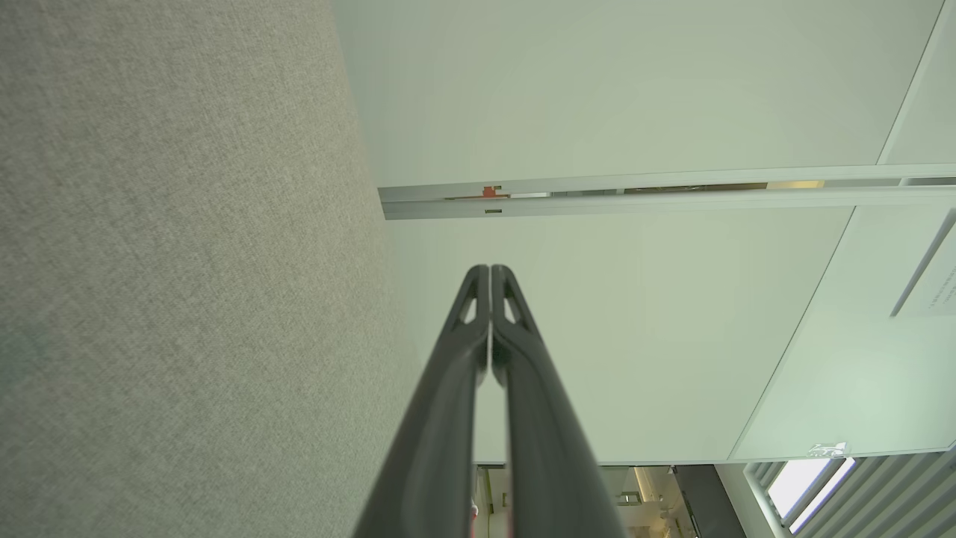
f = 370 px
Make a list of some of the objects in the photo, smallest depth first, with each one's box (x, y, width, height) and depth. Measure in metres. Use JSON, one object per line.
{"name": "gray fabric panel", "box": [0, 0, 419, 537], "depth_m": 0.169}
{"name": "white cabinet", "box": [335, 0, 607, 187], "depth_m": 0.637}
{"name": "white cabinet", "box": [386, 207, 465, 256], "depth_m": 0.911}

